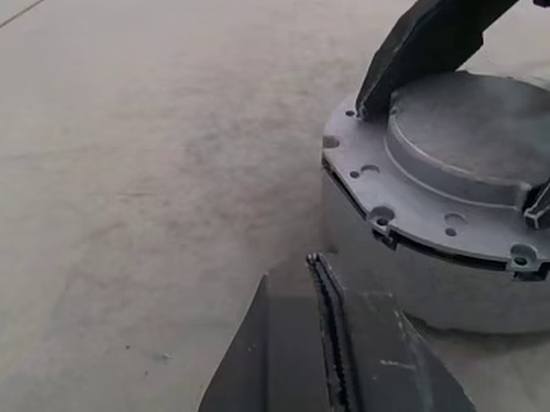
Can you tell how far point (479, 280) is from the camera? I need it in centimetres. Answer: 14 cm or so.
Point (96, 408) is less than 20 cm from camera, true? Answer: Yep
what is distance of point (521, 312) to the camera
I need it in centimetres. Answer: I'd say 14 cm.
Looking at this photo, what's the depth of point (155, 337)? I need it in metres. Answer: Its depth is about 0.15 m.
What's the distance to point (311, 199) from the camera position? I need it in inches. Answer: Looks like 8 in.
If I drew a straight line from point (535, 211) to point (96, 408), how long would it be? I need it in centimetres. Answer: 11 cm
